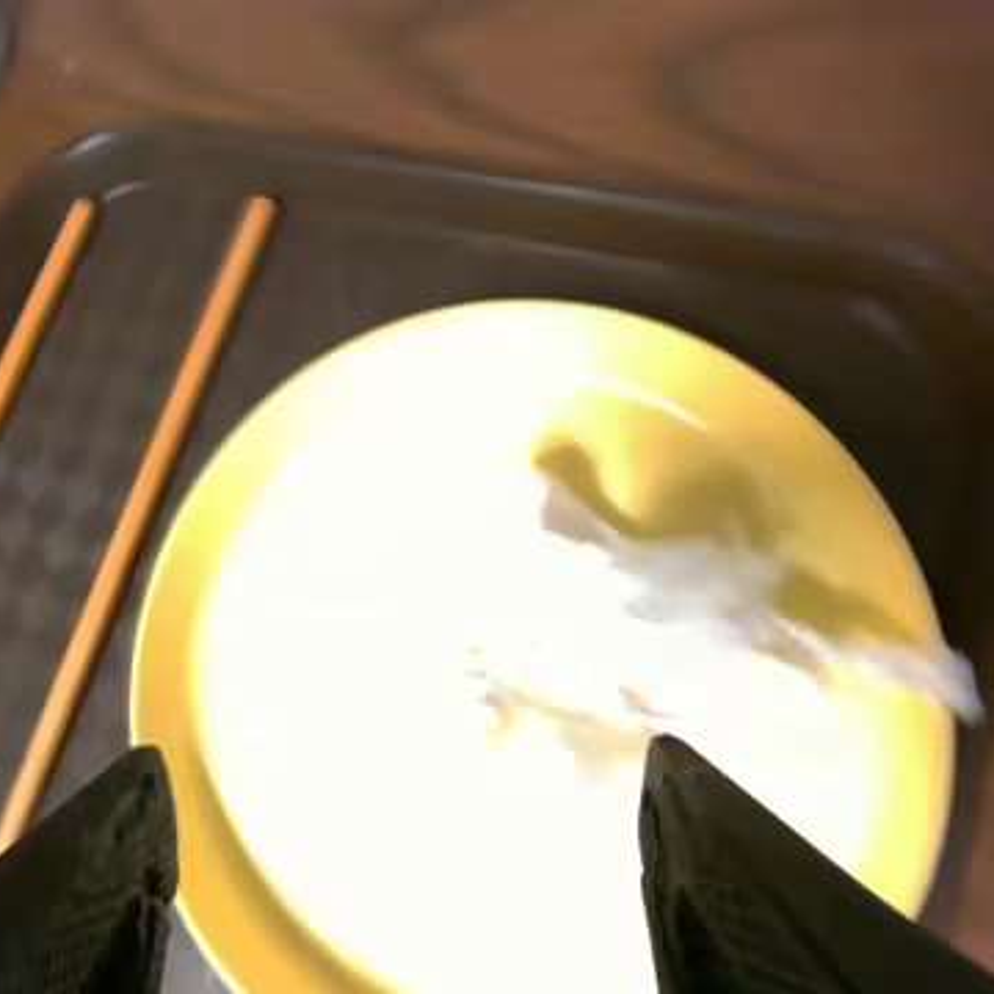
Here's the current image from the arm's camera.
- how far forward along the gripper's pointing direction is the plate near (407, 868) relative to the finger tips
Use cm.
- ~8.8 cm
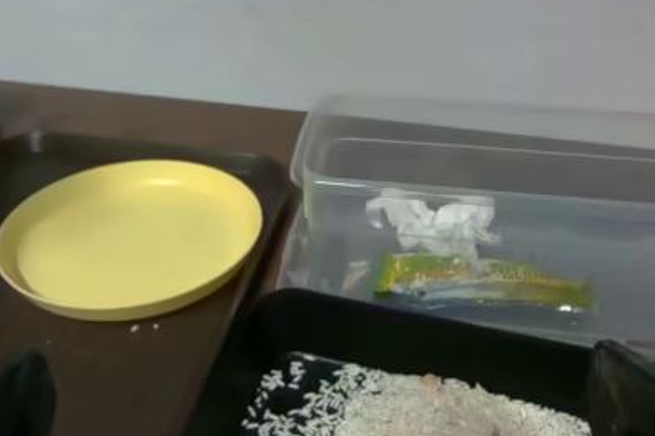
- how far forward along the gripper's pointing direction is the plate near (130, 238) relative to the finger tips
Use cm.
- ~27.8 cm
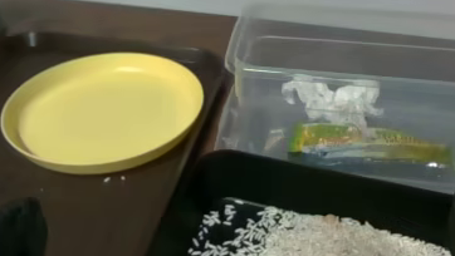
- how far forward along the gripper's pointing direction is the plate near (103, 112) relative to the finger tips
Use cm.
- ~27.8 cm
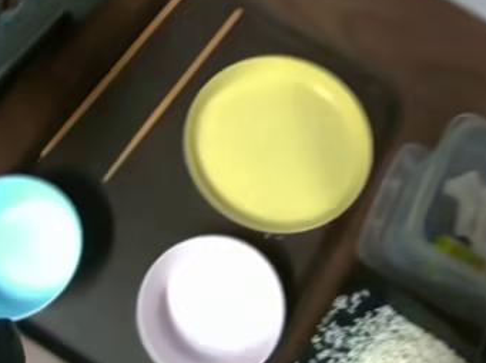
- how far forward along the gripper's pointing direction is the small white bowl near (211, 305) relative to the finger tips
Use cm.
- ~26.6 cm
